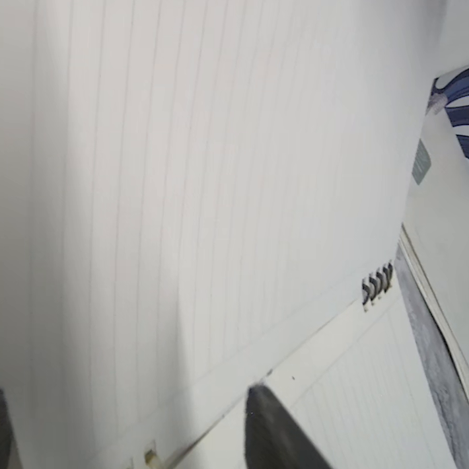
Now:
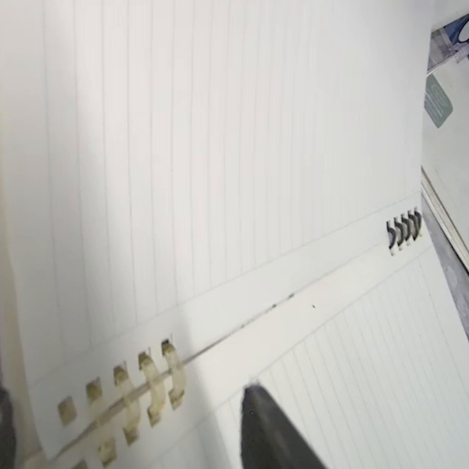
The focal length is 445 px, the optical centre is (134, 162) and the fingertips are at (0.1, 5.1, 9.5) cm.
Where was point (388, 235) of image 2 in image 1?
[362, 292]
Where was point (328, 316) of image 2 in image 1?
[306, 386]
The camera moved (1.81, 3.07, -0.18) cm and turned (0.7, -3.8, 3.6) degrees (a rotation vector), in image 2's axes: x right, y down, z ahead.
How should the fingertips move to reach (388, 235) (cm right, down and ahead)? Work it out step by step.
In image 1: (362, 292)
Lens distortion: small, but non-square pixels can throw off triangulation
Estimated depth ≈ 24.3 cm
Right of the camera ≈ 13.9 cm
Down from the camera ≈ 3.7 cm
Offset = (right, down, depth) - fingertips = (13.9, 3.7, 24.3) - (0.1, 5.1, 9.5) = (13.8, -1.4, 14.8) cm
Would closing now pinch that exact spot? no
